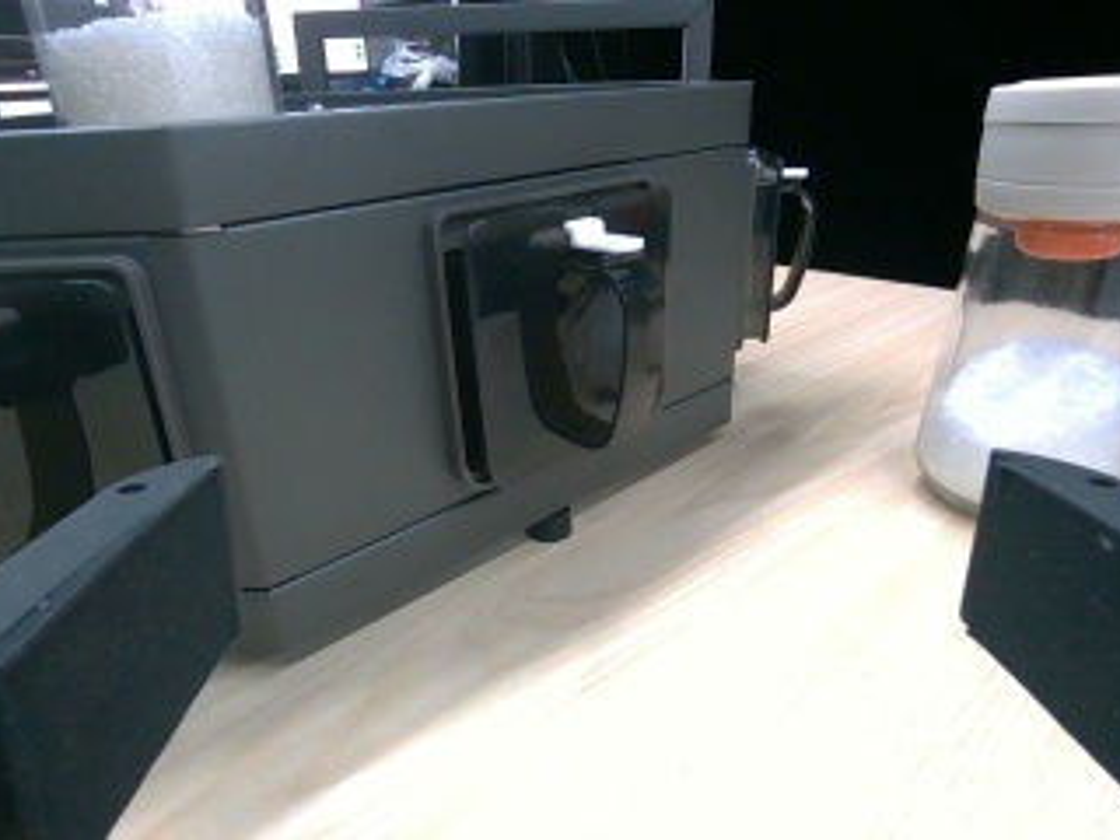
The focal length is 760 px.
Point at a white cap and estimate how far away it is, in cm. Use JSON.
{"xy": [1097, 141], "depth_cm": 19.2}
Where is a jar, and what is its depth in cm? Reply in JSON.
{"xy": [148, 61], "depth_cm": 18.1}
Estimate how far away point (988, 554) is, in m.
0.09
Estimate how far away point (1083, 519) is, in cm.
7.6
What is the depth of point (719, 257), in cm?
27.3
